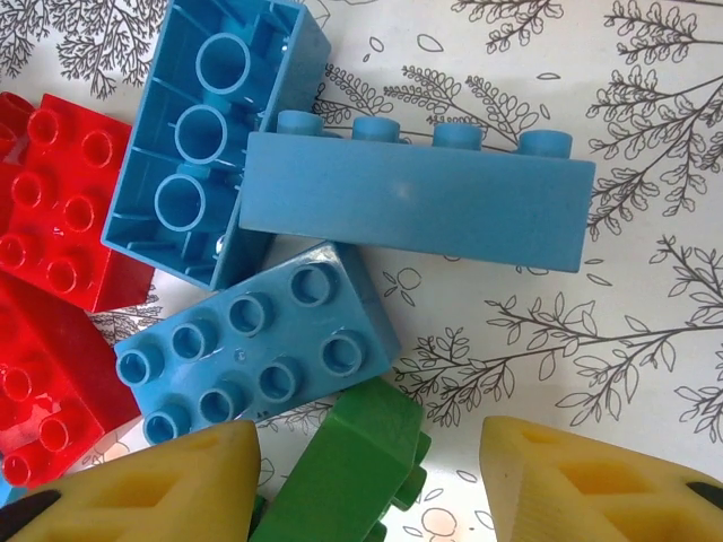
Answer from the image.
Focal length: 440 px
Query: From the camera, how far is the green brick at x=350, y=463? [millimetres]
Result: 84 millimetres
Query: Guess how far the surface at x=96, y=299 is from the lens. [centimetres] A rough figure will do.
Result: 11 centimetres
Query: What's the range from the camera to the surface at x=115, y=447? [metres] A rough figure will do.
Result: 0.13 metres
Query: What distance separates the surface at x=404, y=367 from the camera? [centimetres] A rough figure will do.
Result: 11 centimetres
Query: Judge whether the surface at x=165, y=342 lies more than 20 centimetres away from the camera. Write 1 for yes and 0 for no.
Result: 0
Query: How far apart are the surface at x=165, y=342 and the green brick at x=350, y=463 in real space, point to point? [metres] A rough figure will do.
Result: 0.05 metres
